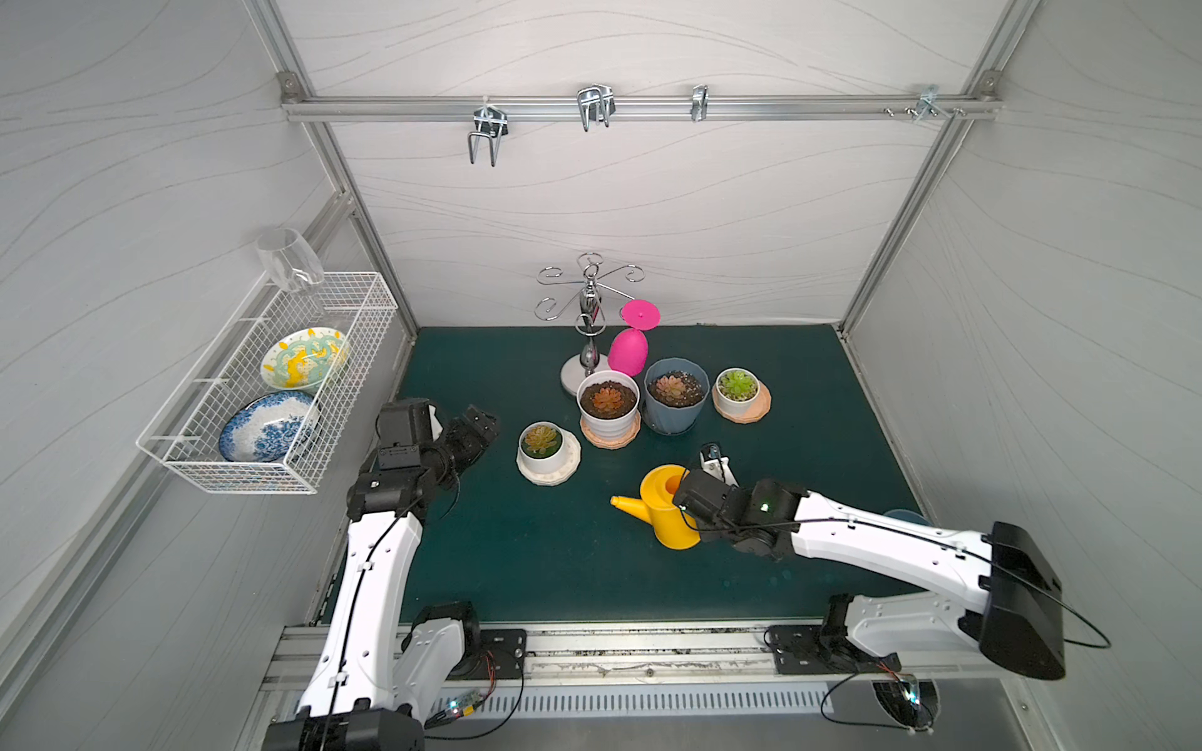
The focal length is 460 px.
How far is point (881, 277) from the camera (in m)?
1.125
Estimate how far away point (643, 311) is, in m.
0.887
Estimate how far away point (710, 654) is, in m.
0.762
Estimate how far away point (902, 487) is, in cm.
95.8
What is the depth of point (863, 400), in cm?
110.9
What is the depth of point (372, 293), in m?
0.742
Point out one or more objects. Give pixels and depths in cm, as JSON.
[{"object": "blue white patterned plate", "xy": [267, 427], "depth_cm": 64.0}, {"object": "white faceted saucer", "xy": [572, 460], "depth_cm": 98.1}, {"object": "small white pot green succulent", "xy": [737, 387], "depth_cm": 98.3}, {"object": "clear drinking glass", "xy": [288, 263], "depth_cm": 71.6}, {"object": "peach faceted saucer", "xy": [762, 403], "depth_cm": 108.0}, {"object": "white wire basket", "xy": [261, 412], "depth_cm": 63.3}]
